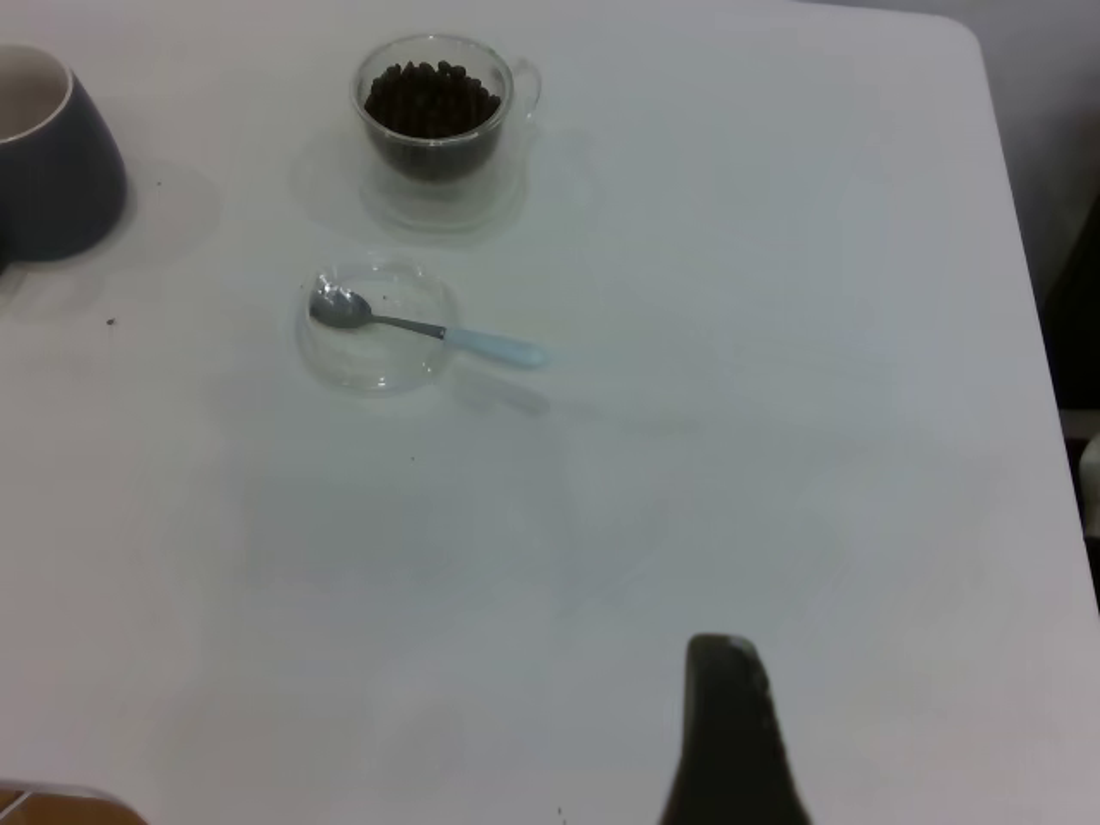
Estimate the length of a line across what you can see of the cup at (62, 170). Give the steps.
Physical span: about 10.0 cm
Endpoints: (62, 64), (62, 256)
Apparent span = 256 - 64 = 192 px
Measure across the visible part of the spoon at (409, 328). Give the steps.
Physical span: about 12.4 cm
Endpoints: (310, 295), (526, 367)
Apparent span = sqrt((526 - 310)^2 + (367 - 295)^2) = 228 px
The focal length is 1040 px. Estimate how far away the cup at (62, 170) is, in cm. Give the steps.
Depth = focal length * physical span / apparent span = 1040 * 10.0 / 192 = 54.2 cm
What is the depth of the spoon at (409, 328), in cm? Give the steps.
Depth = focal length * physical span / apparent span = 1040 * 12.4 / 228 = 56.6 cm
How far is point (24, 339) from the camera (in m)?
0.544
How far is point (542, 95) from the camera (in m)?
0.657
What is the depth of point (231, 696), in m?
0.456
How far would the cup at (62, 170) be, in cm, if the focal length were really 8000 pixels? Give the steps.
Depth = focal length * physical span / apparent span = 8000 * 10.0 / 192 = 416.7 cm
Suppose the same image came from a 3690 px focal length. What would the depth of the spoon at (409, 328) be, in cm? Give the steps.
Depth = focal length * physical span / apparent span = 3690 * 12.4 / 228 = 200.7 cm
